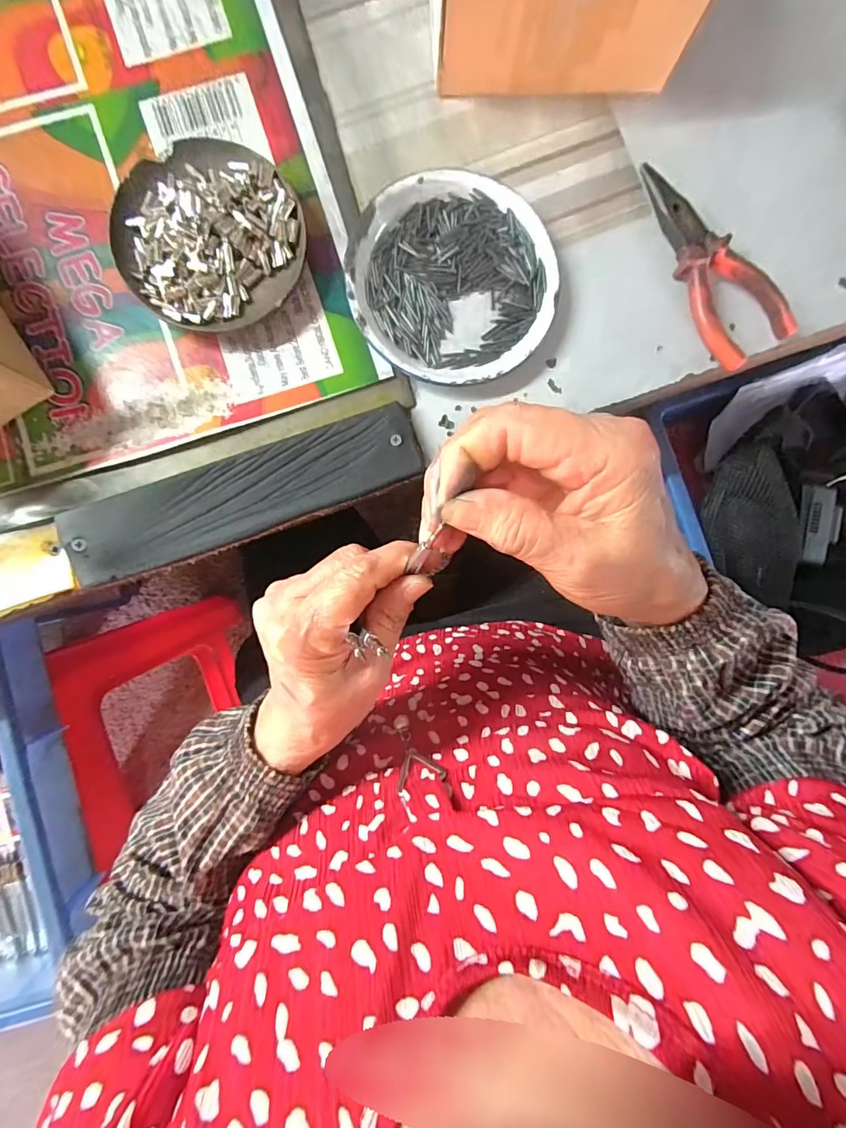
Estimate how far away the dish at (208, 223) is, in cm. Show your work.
Edge pixels: (109, 234), (306, 234)
Actual size across the line of sight ~ 12.3 cm
Apparent size = 306 - 109 = 197 px
Focal length ~ 440 px
Distance = focal length * actual size / apparent size = 440 * 12.3 / 197 = 27.5 cm
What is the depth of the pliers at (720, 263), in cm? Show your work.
Edge pixels: (645, 189), (746, 359)
Actual size across the line of sight ~ 13.3 cm
Apparent size = sqrt((746 - 645)**2 + (359 - 189)**2) = 198 px
Distance = focal length * actual size / apparent size = 440 * 13.3 / 198 = 29.6 cm
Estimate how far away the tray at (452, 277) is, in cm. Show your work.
Edge pixels: (446, 168), (446, 387)
Actual size across the line of sight ~ 14.4 cm
Apparent size = 387 - 168 = 219 px
Distance = focal length * actual size / apparent size = 440 * 14.4 / 219 = 28.9 cm
